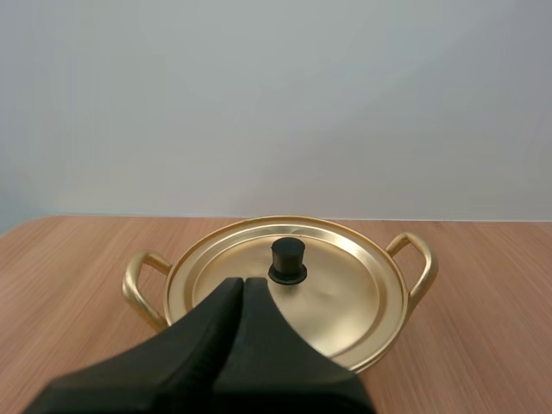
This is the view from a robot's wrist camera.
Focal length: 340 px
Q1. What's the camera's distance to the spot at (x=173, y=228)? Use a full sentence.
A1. The depth of the spot at (x=173, y=228) is 42.9 cm.

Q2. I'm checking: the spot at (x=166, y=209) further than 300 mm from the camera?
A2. Yep

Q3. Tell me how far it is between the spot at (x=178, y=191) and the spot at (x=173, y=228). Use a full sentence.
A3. The spot at (x=178, y=191) and the spot at (x=173, y=228) are 4.9 cm apart.

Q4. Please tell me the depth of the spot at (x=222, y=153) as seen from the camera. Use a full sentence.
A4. The spot at (x=222, y=153) has a depth from the camera of 40.8 cm.

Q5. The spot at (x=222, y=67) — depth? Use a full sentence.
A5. The estimated depth of the spot at (x=222, y=67) from the camera is 35.8 cm.

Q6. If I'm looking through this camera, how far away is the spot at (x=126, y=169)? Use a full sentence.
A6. Seen from the camera, the spot at (x=126, y=169) lies at a depth of 42.2 cm.

